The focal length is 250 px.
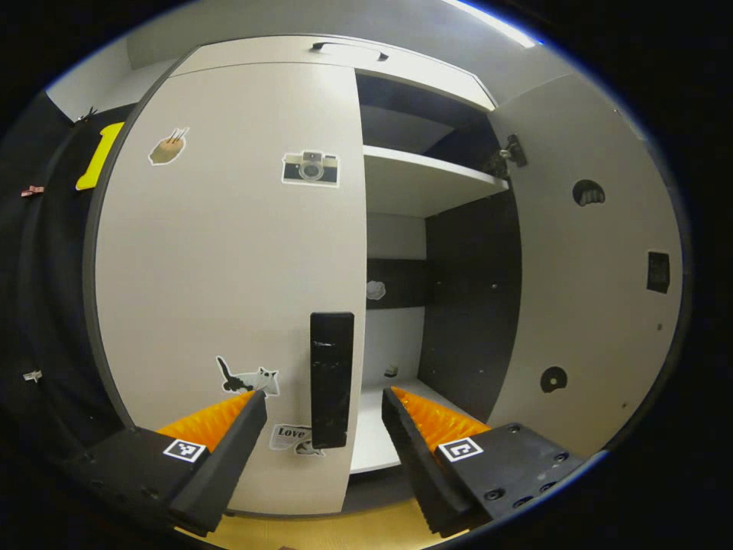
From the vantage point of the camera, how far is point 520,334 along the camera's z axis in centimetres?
29.0

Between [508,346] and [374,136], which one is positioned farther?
[374,136]

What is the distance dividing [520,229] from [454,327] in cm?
25.1

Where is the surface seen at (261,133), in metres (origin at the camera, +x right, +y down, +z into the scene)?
(-0.087, -0.147, 0.171)

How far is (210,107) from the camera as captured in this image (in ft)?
0.500

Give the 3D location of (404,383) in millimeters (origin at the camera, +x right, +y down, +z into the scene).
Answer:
(102, 296, 536)

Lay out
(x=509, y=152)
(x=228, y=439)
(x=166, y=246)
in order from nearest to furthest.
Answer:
1. (x=228, y=439)
2. (x=166, y=246)
3. (x=509, y=152)

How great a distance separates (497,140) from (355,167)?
277 mm

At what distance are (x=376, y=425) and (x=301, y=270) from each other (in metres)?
0.365

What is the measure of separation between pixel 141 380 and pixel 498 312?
1.536 feet

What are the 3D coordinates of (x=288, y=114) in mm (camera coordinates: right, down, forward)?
(-66, -175, 178)

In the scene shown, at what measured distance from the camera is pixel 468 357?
0.408 m

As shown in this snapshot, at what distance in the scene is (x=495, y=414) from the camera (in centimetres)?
29.8

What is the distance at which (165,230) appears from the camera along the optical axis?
14.5 centimetres

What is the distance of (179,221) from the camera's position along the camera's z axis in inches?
5.87

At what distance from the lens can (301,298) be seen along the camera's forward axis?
180 millimetres

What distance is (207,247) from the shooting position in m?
0.158

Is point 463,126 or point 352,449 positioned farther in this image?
point 463,126

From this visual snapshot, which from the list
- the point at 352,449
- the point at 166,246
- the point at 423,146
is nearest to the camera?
the point at 166,246

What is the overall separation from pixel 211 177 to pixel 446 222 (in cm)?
43.5

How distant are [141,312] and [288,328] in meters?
0.132

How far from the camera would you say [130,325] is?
13.2 centimetres

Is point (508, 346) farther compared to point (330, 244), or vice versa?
point (508, 346)
